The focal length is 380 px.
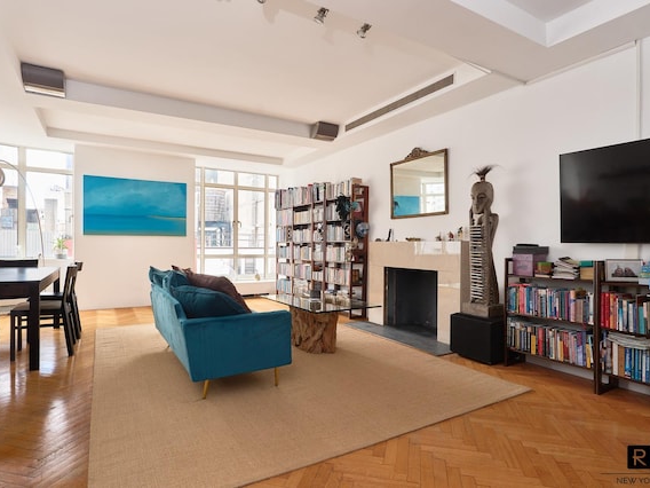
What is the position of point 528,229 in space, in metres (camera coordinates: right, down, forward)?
(2.05, -0.14, 3.86)

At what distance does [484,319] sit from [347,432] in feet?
6.99

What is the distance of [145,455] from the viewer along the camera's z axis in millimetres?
2081

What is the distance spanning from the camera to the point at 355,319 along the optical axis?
19.9 ft

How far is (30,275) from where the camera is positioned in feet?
12.4

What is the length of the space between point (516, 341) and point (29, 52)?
18.2 ft

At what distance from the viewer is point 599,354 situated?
121 inches

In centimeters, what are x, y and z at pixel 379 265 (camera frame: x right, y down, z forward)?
(80, 32, 562)

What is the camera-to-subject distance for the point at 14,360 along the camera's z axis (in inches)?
143

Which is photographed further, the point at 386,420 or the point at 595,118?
the point at 595,118

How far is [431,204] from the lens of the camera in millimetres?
4911

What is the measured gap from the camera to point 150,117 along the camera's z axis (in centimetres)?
487

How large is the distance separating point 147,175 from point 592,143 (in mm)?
6894

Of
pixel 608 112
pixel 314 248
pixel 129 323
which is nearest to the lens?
pixel 608 112

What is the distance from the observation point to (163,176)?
23.9ft

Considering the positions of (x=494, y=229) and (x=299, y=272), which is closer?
(x=494, y=229)

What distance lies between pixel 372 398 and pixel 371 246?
3.10 meters

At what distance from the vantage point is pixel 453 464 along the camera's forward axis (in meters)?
2.08

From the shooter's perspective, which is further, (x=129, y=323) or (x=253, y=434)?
(x=129, y=323)

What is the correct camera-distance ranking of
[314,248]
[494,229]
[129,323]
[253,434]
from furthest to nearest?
1. [314,248]
2. [129,323]
3. [494,229]
4. [253,434]

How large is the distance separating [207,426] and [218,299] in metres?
0.90

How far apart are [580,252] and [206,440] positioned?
3.45 m

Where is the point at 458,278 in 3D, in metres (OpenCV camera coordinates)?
(1.53, 0.40, 4.36)
